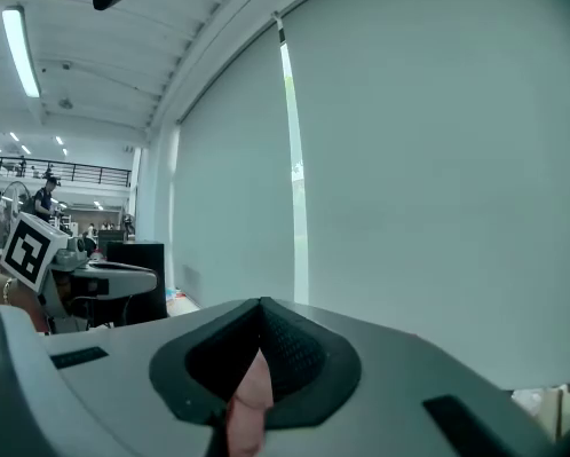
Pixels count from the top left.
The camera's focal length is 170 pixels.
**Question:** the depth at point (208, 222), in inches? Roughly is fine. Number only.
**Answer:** 49

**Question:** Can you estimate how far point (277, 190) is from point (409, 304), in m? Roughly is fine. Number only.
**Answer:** 0.69

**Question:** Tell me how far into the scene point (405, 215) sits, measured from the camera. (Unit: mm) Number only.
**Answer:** 501

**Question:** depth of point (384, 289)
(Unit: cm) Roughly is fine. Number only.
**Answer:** 54

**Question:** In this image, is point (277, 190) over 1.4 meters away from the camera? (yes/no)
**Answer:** No.

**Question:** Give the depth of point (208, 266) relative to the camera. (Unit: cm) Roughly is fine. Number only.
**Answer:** 125

